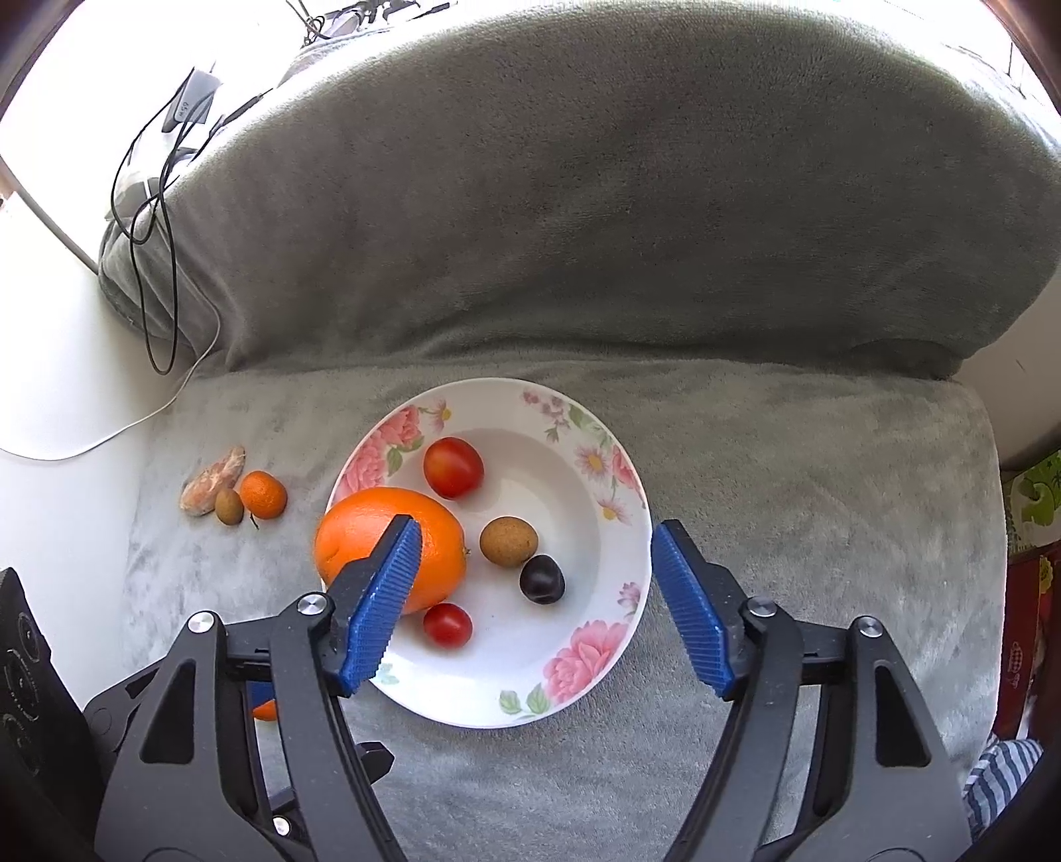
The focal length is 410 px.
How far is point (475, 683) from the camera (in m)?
0.166
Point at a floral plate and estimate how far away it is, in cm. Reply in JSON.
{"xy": [558, 471], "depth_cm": 20.6}
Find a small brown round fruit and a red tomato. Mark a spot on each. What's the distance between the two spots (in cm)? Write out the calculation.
Small brown round fruit: at (506, 540), depth ≈ 18.9 cm
Red tomato: at (451, 462), depth ≈ 20.7 cm
Difference in the image plane ≈ 4.6 cm
Depth difference = 20.7 - 18.9 = 1.8 cm
Distance = sqrt(difference in the image plane^2 + depth difference^2) = sqrt(4.6^2 + 1.8^2) = 4.9 cm
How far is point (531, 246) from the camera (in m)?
0.195
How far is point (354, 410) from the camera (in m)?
0.273
